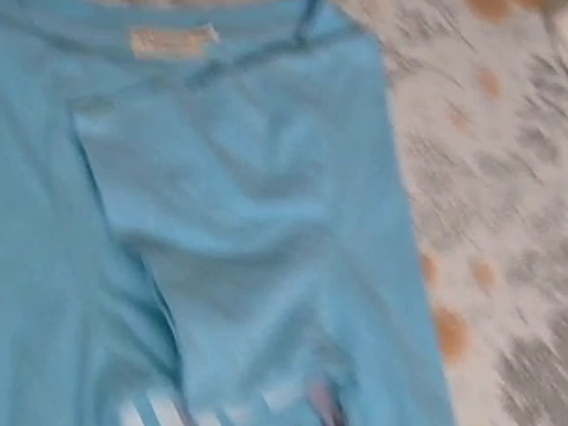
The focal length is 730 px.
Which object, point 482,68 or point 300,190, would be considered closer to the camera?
point 300,190

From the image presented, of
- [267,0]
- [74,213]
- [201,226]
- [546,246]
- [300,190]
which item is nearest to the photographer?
[74,213]

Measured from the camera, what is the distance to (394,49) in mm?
465

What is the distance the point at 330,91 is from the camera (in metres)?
0.425

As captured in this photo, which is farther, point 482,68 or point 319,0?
point 482,68

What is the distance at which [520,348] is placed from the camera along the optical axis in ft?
1.440

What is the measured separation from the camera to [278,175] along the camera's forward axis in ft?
1.307

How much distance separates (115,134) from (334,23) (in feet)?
0.517

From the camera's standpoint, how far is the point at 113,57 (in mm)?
379

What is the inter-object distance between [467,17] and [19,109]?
304mm

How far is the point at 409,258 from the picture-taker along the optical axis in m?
0.422

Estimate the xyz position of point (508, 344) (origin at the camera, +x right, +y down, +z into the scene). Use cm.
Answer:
(13.1, 7.7, 43.6)

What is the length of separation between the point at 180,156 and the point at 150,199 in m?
0.030

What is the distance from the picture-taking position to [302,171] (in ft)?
1.326

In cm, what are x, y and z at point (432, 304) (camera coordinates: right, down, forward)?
(8.3, 5.2, 42.1)

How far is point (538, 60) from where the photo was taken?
0.518m

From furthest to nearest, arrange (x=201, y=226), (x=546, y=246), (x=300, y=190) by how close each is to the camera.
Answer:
(x=546, y=246) > (x=300, y=190) > (x=201, y=226)

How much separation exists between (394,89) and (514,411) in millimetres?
202

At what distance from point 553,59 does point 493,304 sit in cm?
19.2

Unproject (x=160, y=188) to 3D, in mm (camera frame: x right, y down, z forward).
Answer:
(-63, -12, 367)

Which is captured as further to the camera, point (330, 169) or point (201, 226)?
point (330, 169)

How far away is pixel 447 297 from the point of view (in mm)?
427

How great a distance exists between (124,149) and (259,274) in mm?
94
